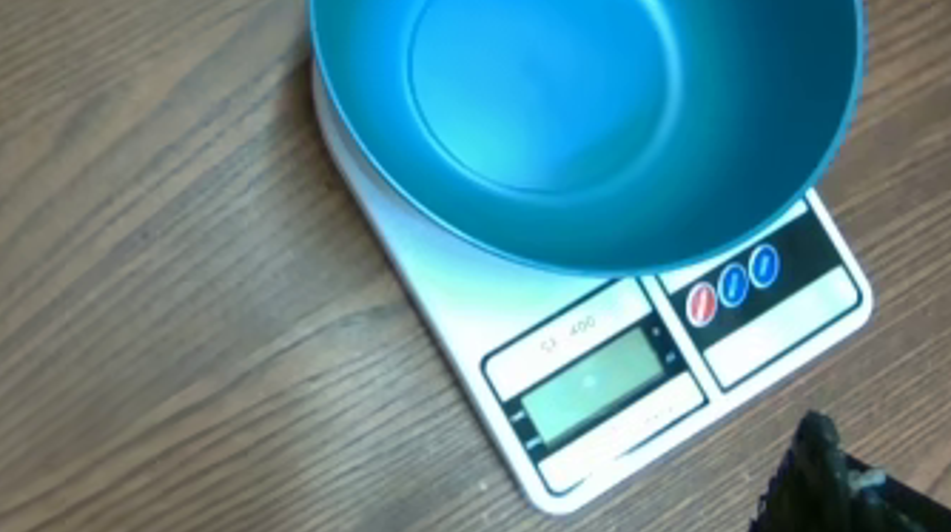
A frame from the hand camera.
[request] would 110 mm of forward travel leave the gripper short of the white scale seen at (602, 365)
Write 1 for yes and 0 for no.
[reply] 1
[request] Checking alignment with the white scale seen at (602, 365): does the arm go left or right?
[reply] right
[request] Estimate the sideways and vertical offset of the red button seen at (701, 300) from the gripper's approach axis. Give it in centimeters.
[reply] right by 13.2 cm, then down by 12.3 cm
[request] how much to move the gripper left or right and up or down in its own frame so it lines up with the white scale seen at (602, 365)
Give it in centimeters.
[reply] right by 9.3 cm, then down by 13.9 cm
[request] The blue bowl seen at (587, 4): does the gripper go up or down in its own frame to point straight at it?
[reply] down
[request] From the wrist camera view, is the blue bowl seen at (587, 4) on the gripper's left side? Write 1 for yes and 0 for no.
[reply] 0
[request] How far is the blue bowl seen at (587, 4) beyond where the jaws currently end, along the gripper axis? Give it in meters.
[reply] 0.261 m
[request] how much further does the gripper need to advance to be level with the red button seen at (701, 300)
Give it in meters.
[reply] 0.210 m
